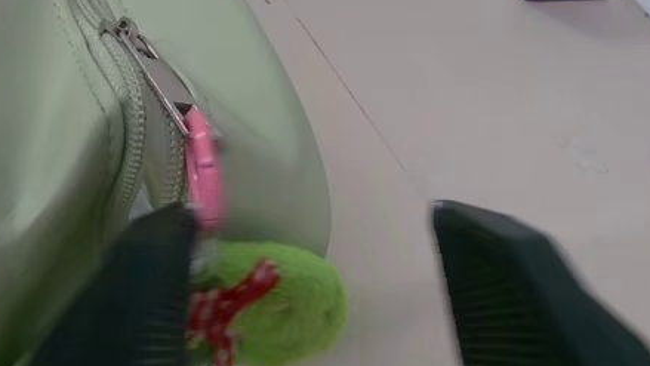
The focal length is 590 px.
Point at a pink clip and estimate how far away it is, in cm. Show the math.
Pixel: (203, 171)
Opposite edges: (195, 107), (211, 230)
Span in the image = sqrt((211 - 195)**2 + (230 - 107)**2) = 124 px
True span ~ 2.2 cm
Depth = focal length * true span / span in the image = 590 * 2.2 / 124 = 10.5 cm
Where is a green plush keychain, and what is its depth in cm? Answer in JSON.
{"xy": [296, 322], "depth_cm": 11.5}
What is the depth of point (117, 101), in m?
0.102
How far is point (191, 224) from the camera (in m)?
0.093
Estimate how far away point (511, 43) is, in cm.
44.3
